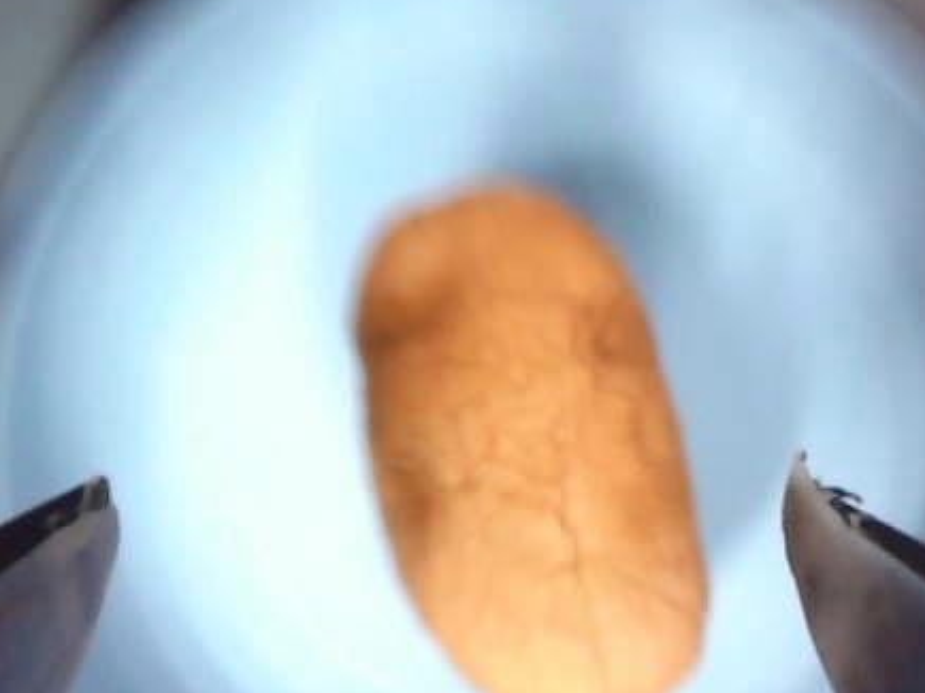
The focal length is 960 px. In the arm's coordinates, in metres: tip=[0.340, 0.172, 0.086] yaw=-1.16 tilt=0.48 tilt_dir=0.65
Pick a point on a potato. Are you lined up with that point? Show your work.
Potato: at (529, 442)
Spot straight below the gripper: (471, 493)
Offset right in the picture ≈ 0.009 m
Offset up in the picture ≈ 0.008 m
Picture right, in the arm's axes = (cos(yaw), sin(yaw)) = (cos(-1.16), sin(-1.16)) = (0.399, -0.917)
Picture up, in the arm's axes = (-sin(yaw), cos(yaw)) = (0.917, 0.399)
Move = offset right × picture right + offset up × picture up = 0.009 × (0.399, -0.917) + 0.008 × (0.917, 0.399) = (0.011, -0.005) m
Goal = tip + move = (0.340, 0.172) + (0.011, -0.005) = (0.351, 0.167) m
Distance to move = √(0.011² + (-0.005)²) = 0.012 m
Lined up (within 0.02 m)? 0.012 < 0.02, so yes
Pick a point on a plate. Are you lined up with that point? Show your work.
Plate: at (188, 299)
Spot straight below the gripper: (471, 493)
Offset right in the picture ≈ -0.067 m
Offset up in the picture ≈ 0.037 m
Picture right, in the arm's axes = (cos(yaw), sin(yaw)) = (cos(-1.16), sin(-1.16)) = (0.399, -0.917)
Picture up, in the arm's axes = (-sin(yaw), cos(yaw)) = (0.917, 0.399)
Move = offset right × picture right + offset up × picture up = -0.067 × (0.399, -0.917) + 0.037 × (0.917, 0.399) = (0.007, 0.076) m
Goal = tip + move = (0.340, 0.172) + (0.007, 0.076) = (0.347, 0.248) m
Distance to move = √(0.007² + 0.076²) = 0.076 m
Lined up (within 0.02 m)? 0.076 ≥ 0.02, so no
